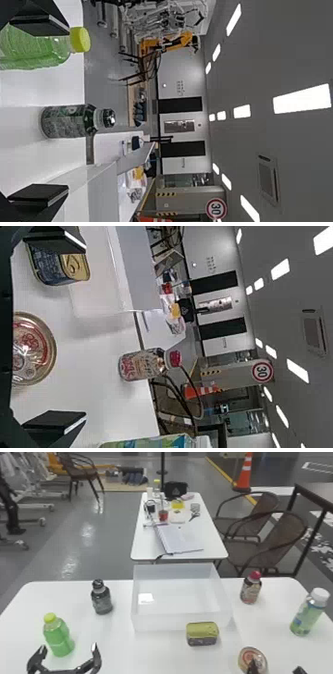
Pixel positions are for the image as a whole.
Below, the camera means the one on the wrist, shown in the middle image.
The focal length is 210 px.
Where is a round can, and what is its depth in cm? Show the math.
Location: (33, 349)
Opposite edges: (33, 384), (35, 316)
Size in pixels = √((35 − 33)² + (384 − 316)²) = 68 px
Actual size ≈ 7.5 cm
Depth = focal length × actual size / size in pixels = 210 × 7.5 / 68 = 23.2 cm
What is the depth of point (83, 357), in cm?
35.1
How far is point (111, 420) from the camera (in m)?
0.395
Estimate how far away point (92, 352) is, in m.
0.378
